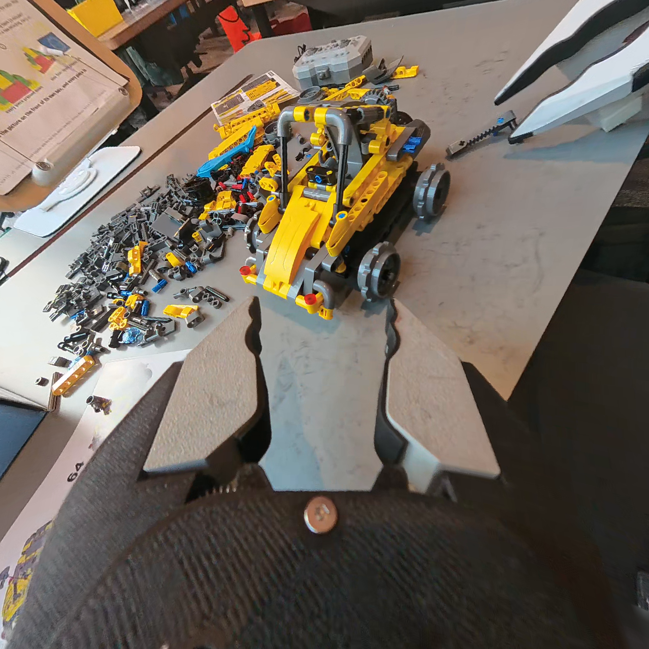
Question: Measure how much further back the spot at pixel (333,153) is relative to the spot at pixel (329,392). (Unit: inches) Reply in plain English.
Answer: From the viewpoint, the spot at pixel (333,153) is farther than the spot at pixel (329,392) by approximately 1.4 inches.

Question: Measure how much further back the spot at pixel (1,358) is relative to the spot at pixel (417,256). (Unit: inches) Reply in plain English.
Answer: From the viewpoint, the spot at pixel (1,358) is farther than the spot at pixel (417,256) by approximately 3.6 inches.

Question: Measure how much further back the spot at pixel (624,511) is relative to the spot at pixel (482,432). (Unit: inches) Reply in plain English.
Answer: From the viewpoint, the spot at pixel (624,511) is farther than the spot at pixel (482,432) by approximately 4.6 inches.

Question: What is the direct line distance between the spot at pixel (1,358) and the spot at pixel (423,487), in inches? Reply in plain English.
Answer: As the crow flies, the spot at pixel (1,358) to the spot at pixel (423,487) is 17.4 inches.

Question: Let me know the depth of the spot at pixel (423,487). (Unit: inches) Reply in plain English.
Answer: The distance from the camera to the spot at pixel (423,487) is 2.6 inches.

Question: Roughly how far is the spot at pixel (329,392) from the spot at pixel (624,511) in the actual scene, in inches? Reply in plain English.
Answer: The real-world distance between the spot at pixel (329,392) and the spot at pixel (624,511) is approximately 8.7 inches.

